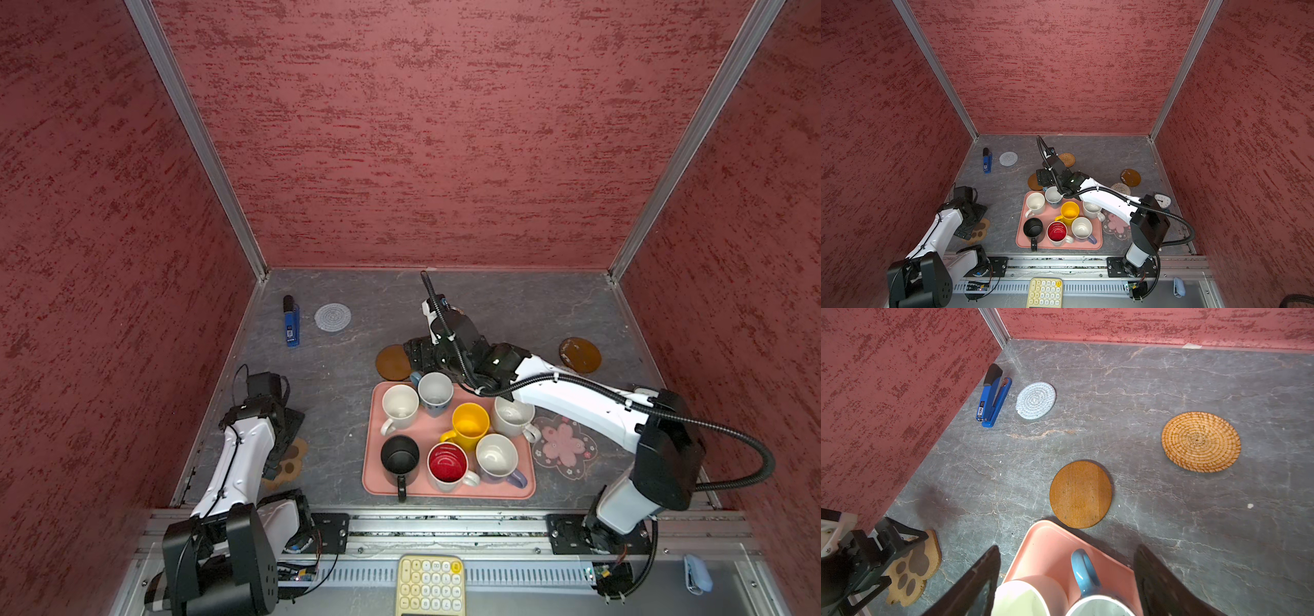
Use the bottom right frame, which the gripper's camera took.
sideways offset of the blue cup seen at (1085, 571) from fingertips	0.023 m right.
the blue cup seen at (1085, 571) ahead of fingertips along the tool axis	0.048 m.
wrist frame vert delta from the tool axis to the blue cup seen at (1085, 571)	0.091 m down.
